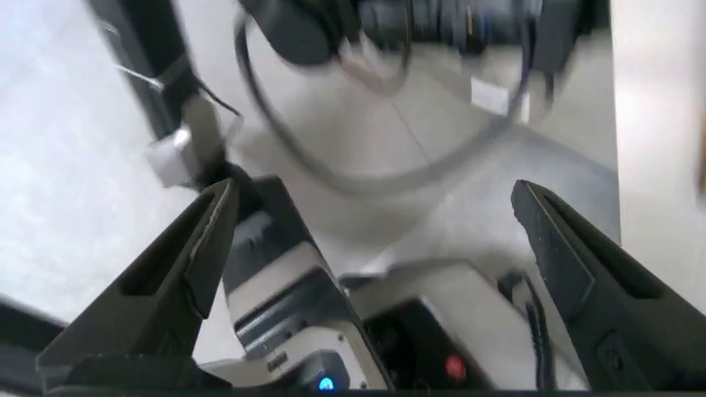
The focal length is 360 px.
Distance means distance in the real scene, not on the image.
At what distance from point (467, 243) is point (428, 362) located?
0.992 ft

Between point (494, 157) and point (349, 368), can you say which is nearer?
point (349, 368)

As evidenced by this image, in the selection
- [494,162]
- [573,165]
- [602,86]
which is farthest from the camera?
[494,162]

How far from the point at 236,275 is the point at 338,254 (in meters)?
0.375

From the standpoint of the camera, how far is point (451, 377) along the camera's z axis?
62.7cm

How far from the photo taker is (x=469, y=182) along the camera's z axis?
0.947 metres

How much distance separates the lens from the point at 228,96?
0.648 metres

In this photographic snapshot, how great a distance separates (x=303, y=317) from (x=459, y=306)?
37.5 centimetres

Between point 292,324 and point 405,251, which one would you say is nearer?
point 292,324

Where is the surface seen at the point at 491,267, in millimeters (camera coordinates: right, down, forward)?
(303, 152, 784)

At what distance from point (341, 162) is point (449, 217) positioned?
1.055 feet

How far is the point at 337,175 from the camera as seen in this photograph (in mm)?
800

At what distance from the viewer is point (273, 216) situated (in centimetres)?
63.9

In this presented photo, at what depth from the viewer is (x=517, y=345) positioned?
670 millimetres

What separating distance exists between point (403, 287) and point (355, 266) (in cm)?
26.0

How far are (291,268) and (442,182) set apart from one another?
0.515m

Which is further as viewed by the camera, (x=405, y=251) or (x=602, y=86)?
(x=405, y=251)

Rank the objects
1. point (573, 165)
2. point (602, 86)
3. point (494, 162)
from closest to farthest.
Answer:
point (602, 86)
point (573, 165)
point (494, 162)

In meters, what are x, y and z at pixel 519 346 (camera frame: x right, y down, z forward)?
(0.310, 0.277, 0.667)

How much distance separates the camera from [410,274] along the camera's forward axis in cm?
73.2

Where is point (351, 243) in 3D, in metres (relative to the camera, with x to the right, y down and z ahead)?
(0.001, 0.116, 0.916)

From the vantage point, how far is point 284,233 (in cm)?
61.6

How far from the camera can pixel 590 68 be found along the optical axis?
0.477m
